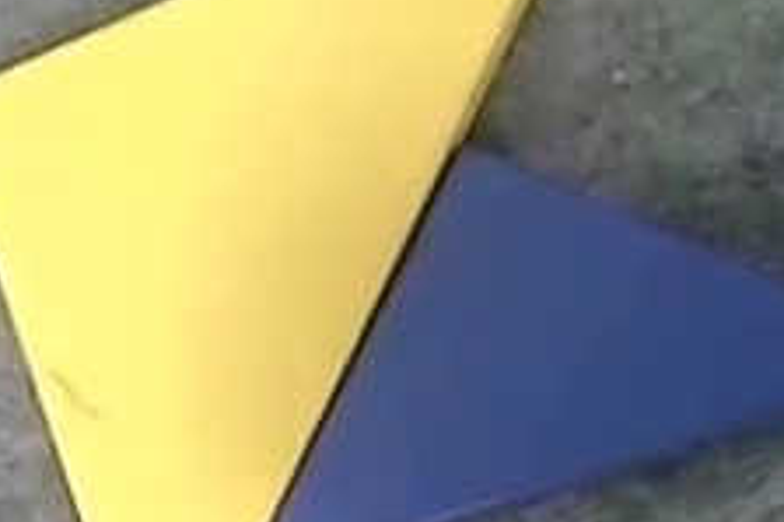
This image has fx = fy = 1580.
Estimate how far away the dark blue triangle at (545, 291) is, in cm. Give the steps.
True span ~ 3.1 cm
Endpoints: (504, 160), (604, 477)
Span in pixels = sqrt((604 - 504)**2 + (477 - 160)**2) = 332 px
Distance = focal length * true span / span in pixels = 1580 * 3.1 / 332 = 14.8 cm
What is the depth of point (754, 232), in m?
0.150
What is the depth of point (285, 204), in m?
0.155
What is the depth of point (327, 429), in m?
0.154
